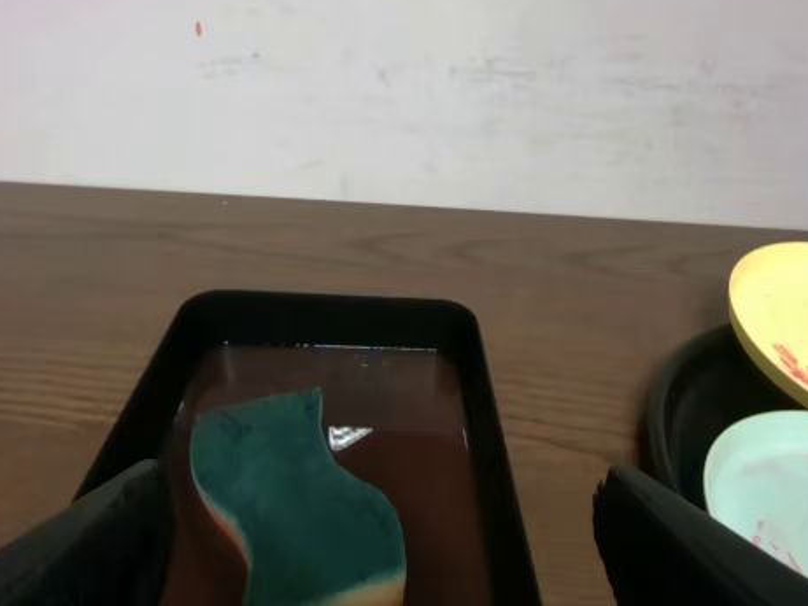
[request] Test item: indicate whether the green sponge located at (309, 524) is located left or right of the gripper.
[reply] Left.
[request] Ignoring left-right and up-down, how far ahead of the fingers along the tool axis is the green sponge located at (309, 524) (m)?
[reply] About 0.102 m.
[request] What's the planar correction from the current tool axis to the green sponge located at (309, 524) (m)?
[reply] Left by 0.032 m / down by 0.122 m.
